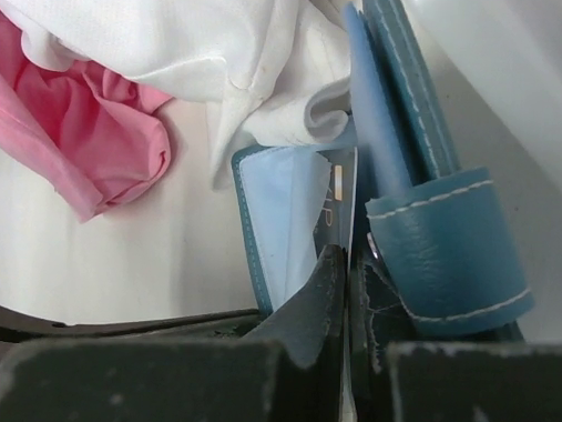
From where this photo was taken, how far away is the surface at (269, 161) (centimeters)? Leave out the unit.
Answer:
18.0
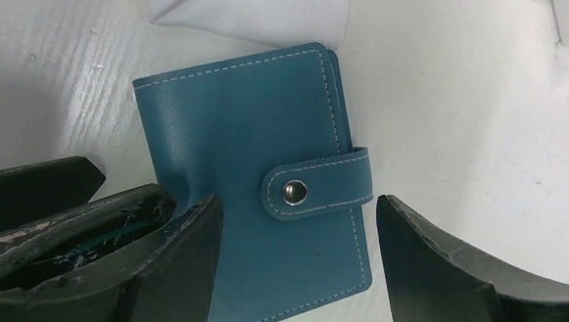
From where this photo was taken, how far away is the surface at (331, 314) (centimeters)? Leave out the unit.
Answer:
19.1
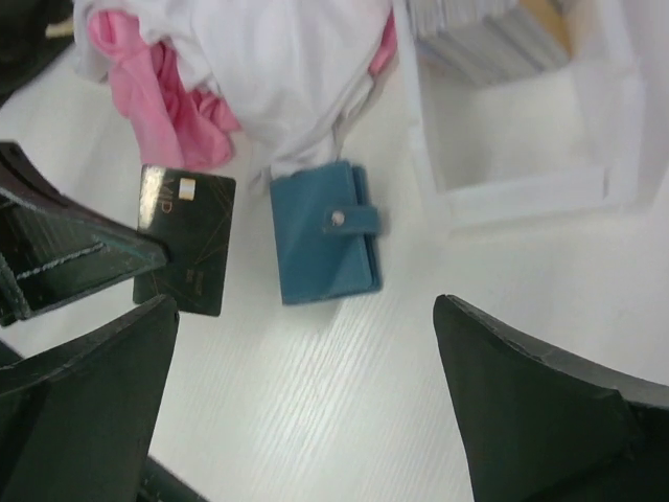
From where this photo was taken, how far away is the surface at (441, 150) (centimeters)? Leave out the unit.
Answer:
34.9
